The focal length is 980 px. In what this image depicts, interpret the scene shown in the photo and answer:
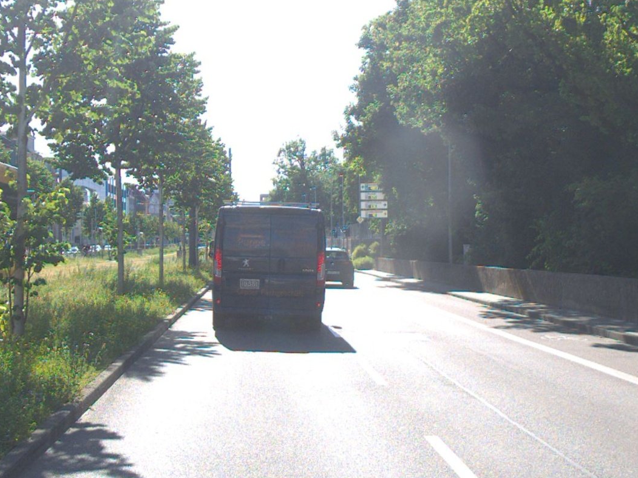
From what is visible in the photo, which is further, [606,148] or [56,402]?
[606,148]

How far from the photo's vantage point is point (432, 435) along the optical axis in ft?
26.5

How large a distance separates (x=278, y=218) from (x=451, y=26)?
41.1ft

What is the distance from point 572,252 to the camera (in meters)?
26.6

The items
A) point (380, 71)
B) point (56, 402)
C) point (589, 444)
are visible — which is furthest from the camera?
point (380, 71)

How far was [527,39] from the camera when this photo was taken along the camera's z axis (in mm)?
25173

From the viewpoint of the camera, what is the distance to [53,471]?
6491 mm

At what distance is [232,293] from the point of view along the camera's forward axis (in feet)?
55.0

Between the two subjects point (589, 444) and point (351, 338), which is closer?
point (589, 444)

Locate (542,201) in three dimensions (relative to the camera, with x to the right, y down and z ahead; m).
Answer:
(6.33, -1.03, 28.12)

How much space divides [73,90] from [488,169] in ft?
80.0

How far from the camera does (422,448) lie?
7.47 meters

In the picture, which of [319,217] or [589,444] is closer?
[589,444]

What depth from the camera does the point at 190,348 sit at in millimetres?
14248

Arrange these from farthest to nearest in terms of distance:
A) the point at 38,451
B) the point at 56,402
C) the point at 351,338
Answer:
the point at 351,338, the point at 56,402, the point at 38,451

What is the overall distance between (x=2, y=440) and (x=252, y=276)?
1014cm

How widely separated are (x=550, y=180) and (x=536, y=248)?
1.88m

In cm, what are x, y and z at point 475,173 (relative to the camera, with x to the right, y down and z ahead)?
(563, -226, 3573)

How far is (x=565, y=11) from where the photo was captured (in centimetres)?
2260

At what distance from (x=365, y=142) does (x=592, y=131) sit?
67.1 ft

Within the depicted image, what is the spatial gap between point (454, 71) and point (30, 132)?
819 inches

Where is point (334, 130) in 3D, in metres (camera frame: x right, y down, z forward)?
(0.76, -5.19, 49.07)

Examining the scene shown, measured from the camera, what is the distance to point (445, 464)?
707 centimetres
